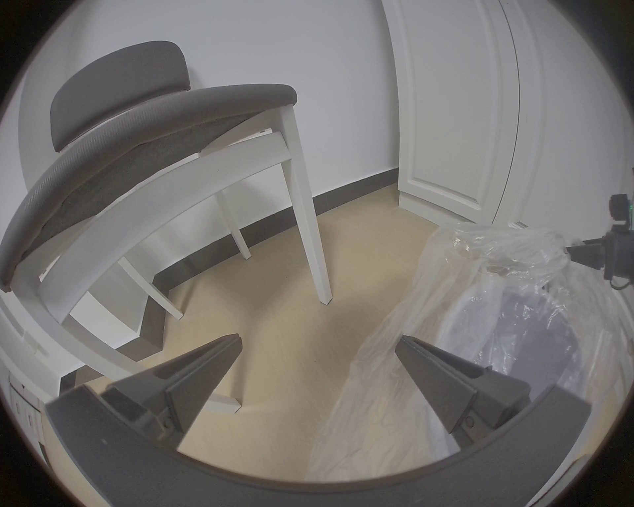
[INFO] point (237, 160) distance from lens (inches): 6
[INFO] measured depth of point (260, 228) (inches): 26
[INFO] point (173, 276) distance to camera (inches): 22
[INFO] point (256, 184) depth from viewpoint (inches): 23
